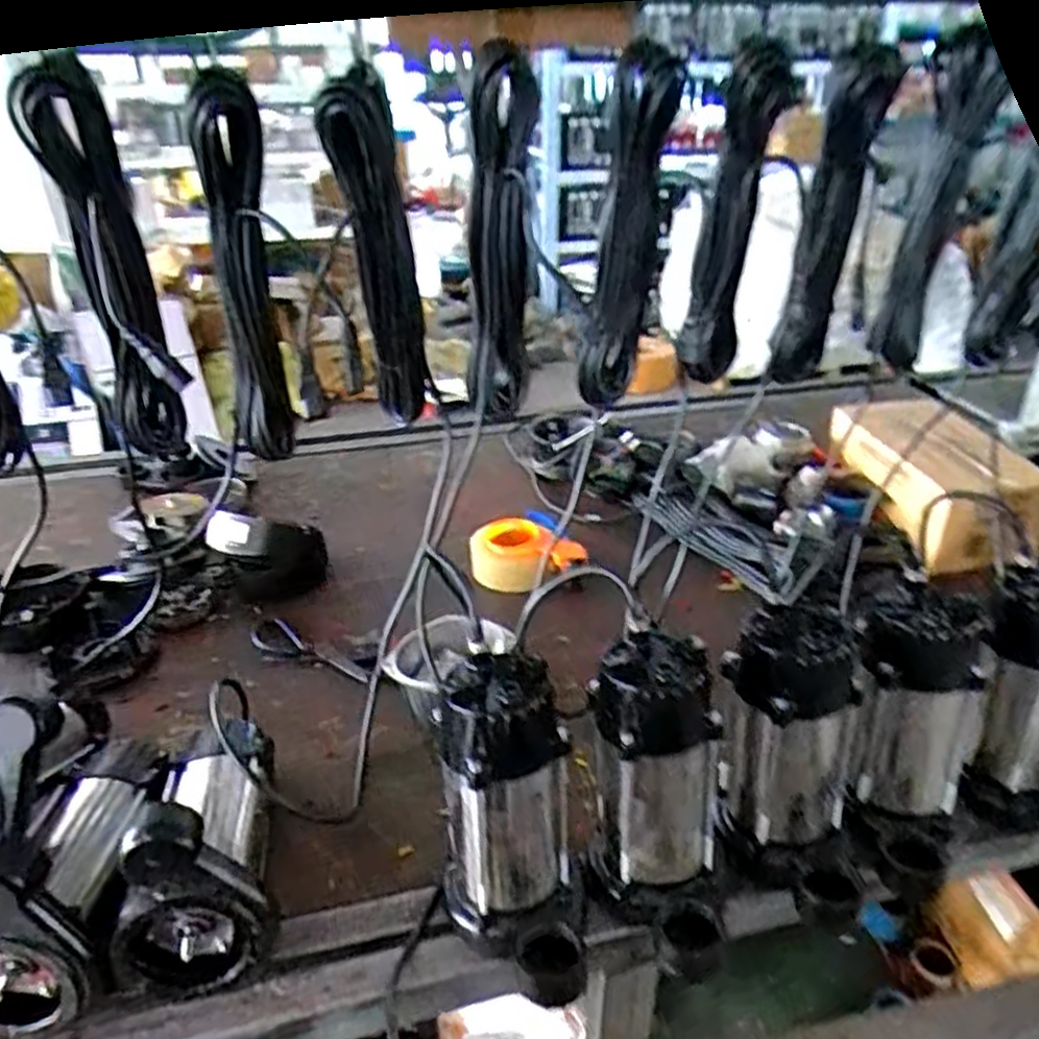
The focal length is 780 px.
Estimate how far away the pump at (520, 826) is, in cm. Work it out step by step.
Edges: (511, 649), (543, 1007)
Physical size ≈ 28.8 cm
Size in the image = √((543 − 511)² + (1007 − 649)²) = 359 px
Distance = focal length × physical size / size in the image = 780 × 28.8 / 359 = 62.6 cm
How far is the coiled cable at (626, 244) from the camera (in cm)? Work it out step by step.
Edges: (655, 40), (600, 408)
Physical size ≈ 39.6 cm
Size in the image = √((655 − 600)² + (408 − 40)²) = 372 px
Distance = focal length × physical size / size in the image = 780 × 39.6 / 372 = 83.0 cm
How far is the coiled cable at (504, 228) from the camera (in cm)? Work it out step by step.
Edges: (504, 39), (499, 418)
Physical size ≈ 39.8 cm
Size in the image = √((504 − 499)² + (418 − 39)²) = 379 px
Distance = focal length × physical size / size in the image = 780 × 39.8 / 379 = 81.9 cm
